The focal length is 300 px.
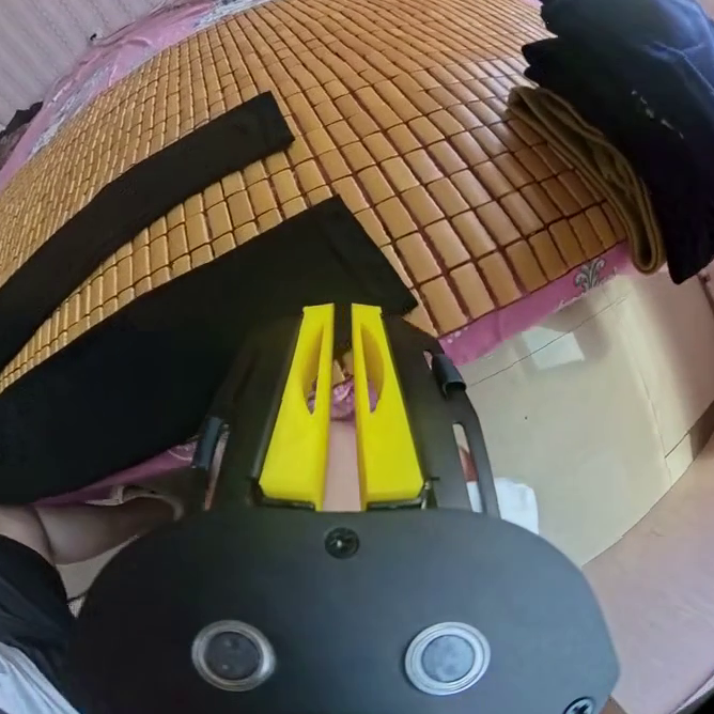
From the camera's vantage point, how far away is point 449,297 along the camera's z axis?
8.66 inches

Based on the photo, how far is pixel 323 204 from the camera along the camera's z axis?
9.56 inches

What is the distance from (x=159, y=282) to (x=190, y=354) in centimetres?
9.0

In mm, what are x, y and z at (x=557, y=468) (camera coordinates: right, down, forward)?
(545, 324, 702)

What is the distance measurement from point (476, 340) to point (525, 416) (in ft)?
2.056

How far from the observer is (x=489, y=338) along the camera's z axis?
0.812 ft

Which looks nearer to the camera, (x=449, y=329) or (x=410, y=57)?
(x=449, y=329)

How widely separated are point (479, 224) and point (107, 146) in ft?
2.011

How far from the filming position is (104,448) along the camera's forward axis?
0.238 meters

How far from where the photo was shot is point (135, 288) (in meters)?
0.258

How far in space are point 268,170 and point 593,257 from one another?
12.91 inches

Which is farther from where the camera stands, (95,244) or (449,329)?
(95,244)

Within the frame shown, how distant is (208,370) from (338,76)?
382 mm

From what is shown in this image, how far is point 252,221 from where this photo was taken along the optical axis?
25.2 cm

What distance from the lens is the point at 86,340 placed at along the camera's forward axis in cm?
25.3

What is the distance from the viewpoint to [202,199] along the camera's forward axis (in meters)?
0.266

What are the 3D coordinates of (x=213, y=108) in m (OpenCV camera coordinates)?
(-0.203, -0.340, 0.295)

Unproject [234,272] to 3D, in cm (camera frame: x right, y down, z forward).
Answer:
(-10.8, -7.2, 24.3)

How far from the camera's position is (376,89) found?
0.852 feet

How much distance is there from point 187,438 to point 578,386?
912mm
